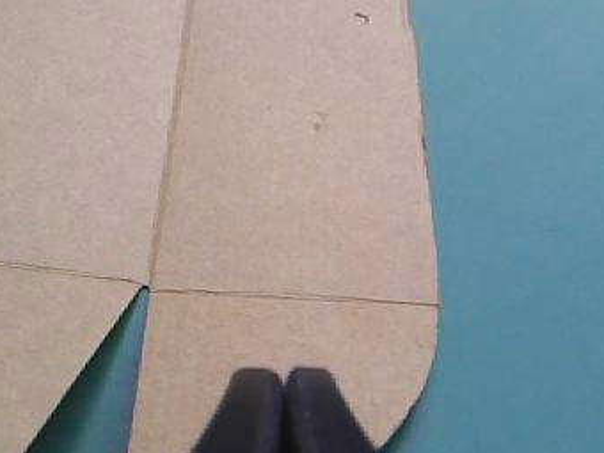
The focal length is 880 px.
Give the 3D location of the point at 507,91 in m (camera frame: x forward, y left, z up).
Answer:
(0.366, -0.085, 0.056)

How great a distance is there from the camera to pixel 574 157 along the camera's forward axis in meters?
0.345

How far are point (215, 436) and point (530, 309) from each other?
218 mm

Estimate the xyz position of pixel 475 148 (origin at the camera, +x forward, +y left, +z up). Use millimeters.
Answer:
(344, -67, 31)

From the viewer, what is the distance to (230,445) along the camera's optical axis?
9.6 centimetres

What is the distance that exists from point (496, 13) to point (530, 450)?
0.209m

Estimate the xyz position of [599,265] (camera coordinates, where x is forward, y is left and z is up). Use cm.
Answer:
(31.3, -10.4, -1.4)

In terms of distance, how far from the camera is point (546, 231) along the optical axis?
12.63 inches

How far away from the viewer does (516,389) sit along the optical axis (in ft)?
0.915

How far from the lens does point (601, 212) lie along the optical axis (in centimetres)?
32.9

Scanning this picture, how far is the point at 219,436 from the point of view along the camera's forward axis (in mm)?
98

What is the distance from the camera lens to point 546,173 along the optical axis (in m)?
0.339

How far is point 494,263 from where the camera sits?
30.8 cm

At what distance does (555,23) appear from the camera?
15.57 inches
